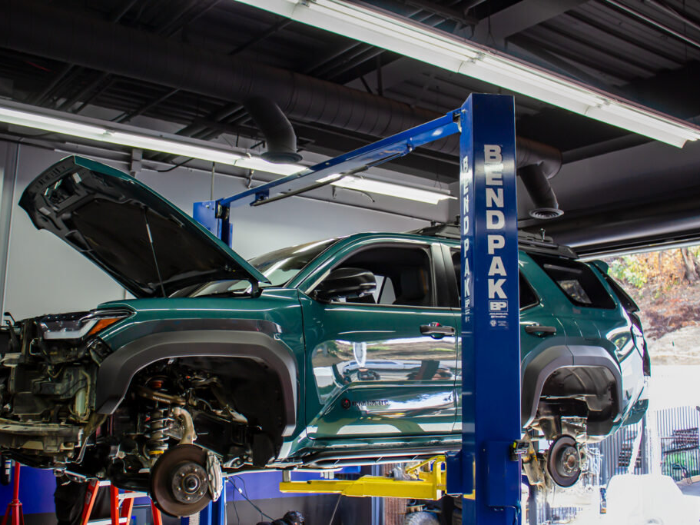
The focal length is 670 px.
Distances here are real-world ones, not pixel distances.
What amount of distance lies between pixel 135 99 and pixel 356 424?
6.46m

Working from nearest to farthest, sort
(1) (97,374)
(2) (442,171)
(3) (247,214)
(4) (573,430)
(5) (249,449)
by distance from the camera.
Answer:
(1) (97,374)
(5) (249,449)
(4) (573,430)
(3) (247,214)
(2) (442,171)

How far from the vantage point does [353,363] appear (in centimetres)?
394

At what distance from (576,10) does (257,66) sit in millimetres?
3618

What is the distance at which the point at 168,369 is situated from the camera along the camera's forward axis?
11.8ft

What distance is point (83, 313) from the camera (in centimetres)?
318

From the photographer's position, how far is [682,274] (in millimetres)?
18147

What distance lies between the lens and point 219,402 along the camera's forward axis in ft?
12.4

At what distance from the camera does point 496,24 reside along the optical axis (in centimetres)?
742

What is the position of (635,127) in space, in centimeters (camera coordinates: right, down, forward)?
(280, -132, 660)

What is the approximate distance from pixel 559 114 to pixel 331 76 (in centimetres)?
398

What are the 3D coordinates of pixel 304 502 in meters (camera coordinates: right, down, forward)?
(-0.68, 3.61, 10.03)

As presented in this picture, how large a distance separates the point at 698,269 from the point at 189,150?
15536 mm

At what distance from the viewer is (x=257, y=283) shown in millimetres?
3739

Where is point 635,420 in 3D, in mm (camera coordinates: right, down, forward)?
(2339, 1295, 5487)

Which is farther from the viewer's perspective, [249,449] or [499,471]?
[249,449]

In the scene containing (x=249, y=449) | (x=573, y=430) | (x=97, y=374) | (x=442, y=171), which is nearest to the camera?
(x=97, y=374)

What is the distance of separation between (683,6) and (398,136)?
470 centimetres

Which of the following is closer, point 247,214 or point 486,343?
point 486,343

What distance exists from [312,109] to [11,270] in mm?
4109

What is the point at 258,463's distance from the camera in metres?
3.69

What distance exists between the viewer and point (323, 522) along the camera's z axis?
10098mm

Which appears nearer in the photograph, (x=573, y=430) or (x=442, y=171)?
(x=573, y=430)
